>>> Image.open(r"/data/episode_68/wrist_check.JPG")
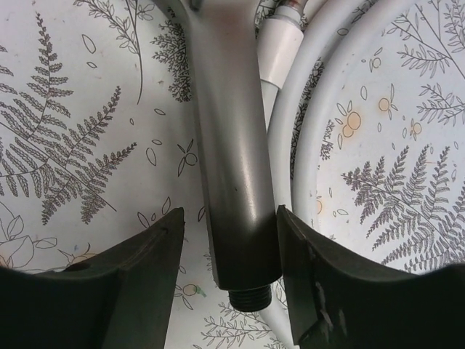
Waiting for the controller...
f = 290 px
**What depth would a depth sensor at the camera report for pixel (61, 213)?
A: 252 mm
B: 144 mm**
B

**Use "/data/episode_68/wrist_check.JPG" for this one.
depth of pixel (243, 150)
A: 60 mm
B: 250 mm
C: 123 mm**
C

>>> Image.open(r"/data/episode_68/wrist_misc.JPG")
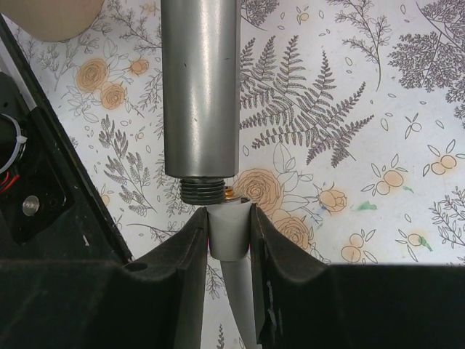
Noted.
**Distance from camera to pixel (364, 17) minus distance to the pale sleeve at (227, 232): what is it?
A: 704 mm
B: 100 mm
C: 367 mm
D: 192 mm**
B

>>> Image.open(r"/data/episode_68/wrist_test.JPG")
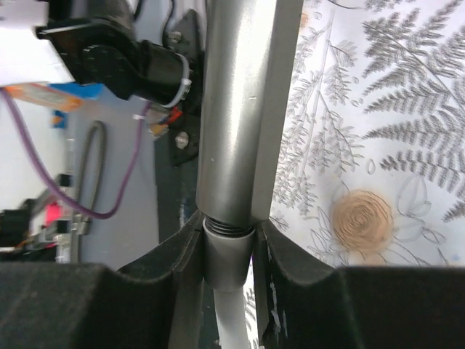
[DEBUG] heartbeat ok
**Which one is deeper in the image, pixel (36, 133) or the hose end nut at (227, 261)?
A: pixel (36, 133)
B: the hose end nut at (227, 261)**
A

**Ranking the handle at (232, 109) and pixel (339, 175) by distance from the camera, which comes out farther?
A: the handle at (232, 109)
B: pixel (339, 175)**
B

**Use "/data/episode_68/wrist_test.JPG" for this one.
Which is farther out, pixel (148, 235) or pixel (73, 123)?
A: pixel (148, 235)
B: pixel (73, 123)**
B

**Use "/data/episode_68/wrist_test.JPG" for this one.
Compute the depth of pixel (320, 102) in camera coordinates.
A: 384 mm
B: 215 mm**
B

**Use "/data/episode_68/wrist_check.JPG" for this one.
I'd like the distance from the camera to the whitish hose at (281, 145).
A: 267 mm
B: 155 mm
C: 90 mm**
B

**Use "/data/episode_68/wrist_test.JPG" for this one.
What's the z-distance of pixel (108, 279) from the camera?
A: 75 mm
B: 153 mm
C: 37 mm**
C

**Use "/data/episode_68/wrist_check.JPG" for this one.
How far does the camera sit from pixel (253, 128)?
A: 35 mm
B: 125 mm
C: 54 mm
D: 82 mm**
B

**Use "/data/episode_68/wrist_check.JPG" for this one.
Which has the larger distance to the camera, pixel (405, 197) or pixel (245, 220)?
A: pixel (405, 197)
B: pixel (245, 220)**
A

